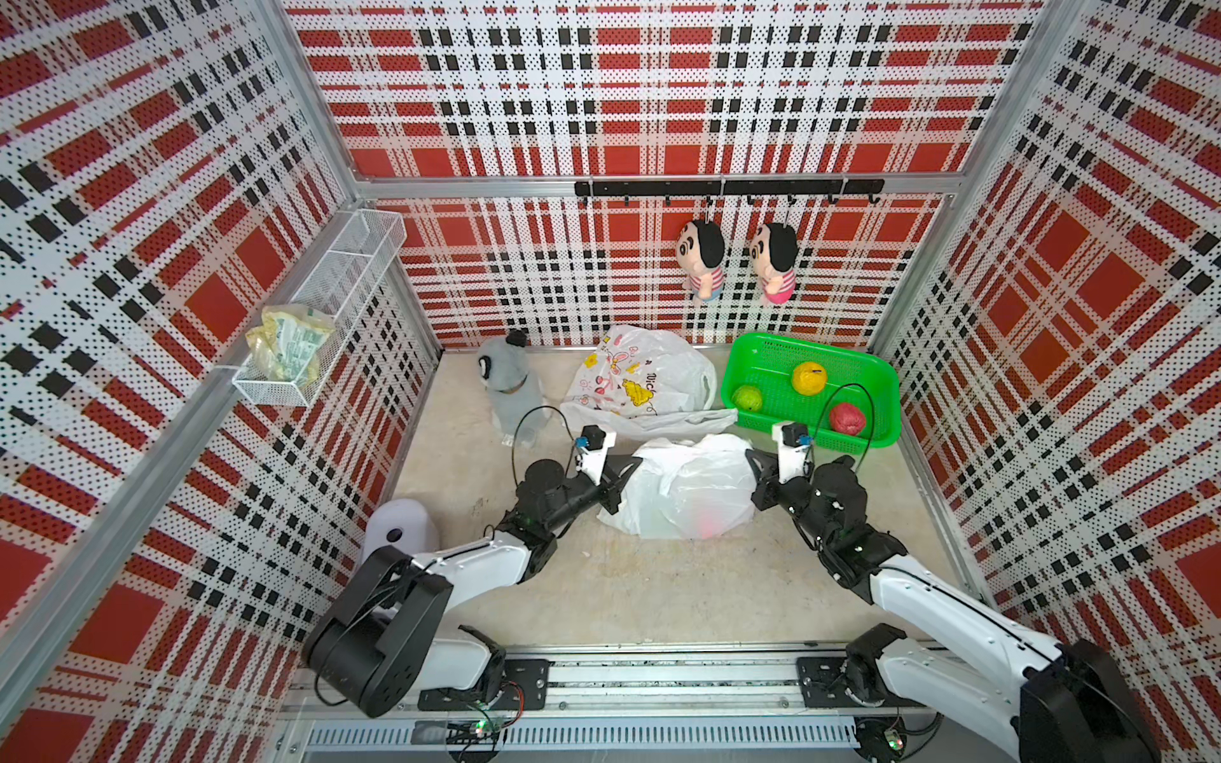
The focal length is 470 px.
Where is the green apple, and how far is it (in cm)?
(746, 397), 104.7 cm
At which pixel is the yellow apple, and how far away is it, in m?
(809, 377), 1.088 m
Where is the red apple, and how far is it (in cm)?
(846, 418), 101.2 cm
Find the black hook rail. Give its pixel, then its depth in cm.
(830, 190), 90.2 cm
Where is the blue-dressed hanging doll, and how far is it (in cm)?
(701, 245), 92.5 cm
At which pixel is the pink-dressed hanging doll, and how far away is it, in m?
(773, 250), 0.938 m
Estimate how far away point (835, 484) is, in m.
0.619
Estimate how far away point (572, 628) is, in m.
0.813
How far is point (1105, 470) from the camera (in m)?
0.669
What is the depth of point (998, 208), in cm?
86.3
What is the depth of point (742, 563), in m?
0.873
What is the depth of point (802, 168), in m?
0.912
